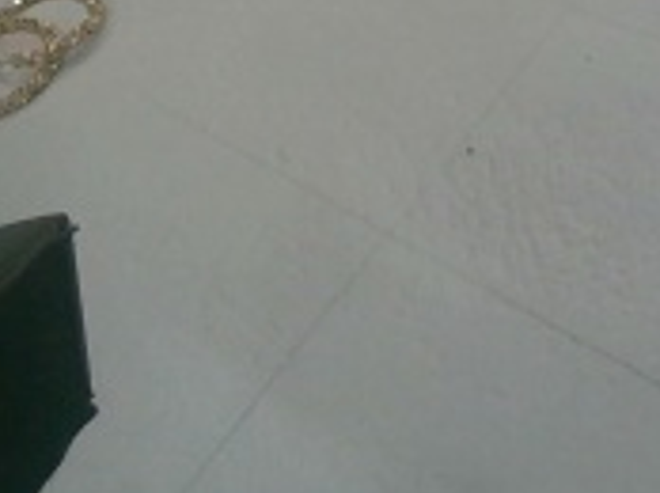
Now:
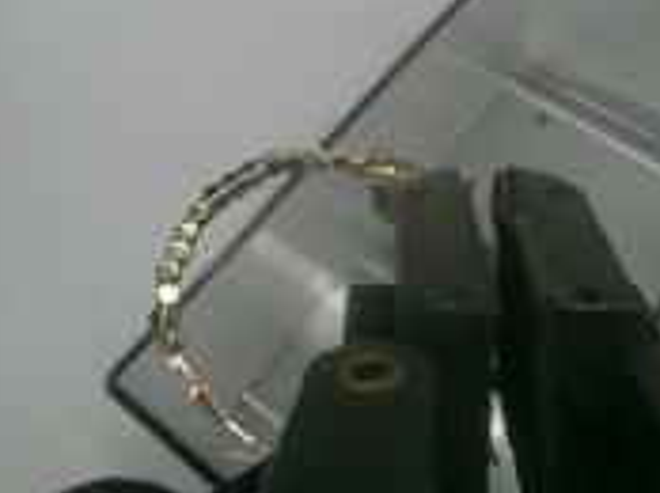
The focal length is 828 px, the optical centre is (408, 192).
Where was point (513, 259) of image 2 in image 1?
on the gripper
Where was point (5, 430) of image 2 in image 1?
out of view
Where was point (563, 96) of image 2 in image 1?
out of view
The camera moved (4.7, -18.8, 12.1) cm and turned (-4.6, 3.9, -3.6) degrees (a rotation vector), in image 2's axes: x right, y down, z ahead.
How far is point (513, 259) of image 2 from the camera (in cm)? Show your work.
Same point in image 1: it moves with the camera, so can't triangulate
Estimated depth ≈ 8.8 cm
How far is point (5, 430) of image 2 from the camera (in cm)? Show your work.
Same point in image 1: out of view, so can't triangulate
Estimated depth ≈ 16.8 cm
